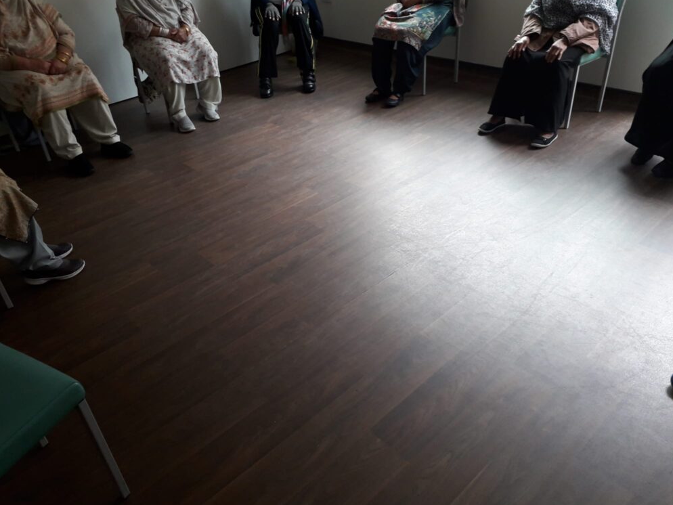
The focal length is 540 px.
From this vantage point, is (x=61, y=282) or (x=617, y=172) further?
(x=617, y=172)

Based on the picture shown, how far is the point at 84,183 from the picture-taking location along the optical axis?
3.12 meters

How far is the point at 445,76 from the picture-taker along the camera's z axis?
14.3 ft

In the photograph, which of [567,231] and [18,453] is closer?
[18,453]

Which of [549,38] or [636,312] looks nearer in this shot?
[636,312]

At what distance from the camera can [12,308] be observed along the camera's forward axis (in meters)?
2.19

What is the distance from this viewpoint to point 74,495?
1.48 metres

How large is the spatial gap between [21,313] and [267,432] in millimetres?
1222

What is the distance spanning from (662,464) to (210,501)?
1.23 meters

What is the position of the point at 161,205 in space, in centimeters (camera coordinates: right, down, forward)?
(-92, -25, 285)

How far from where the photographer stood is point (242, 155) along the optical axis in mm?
3329

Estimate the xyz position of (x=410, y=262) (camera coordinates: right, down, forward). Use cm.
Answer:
(32, 4, 231)

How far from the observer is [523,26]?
11.3 feet

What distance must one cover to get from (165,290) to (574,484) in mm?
1632

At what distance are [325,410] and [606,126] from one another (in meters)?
2.69

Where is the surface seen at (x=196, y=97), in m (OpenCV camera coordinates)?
(-1.11, -1.24, 4.30)

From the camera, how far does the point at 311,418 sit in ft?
5.46

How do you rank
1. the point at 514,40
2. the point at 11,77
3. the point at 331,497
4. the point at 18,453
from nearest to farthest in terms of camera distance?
1. the point at 18,453
2. the point at 331,497
3. the point at 11,77
4. the point at 514,40

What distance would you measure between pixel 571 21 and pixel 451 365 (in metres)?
2.39

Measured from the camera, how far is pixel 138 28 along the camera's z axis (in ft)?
11.6

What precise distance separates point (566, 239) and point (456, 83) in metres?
2.19

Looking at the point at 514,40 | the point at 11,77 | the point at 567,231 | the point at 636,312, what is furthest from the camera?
the point at 514,40

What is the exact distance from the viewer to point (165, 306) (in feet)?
7.07
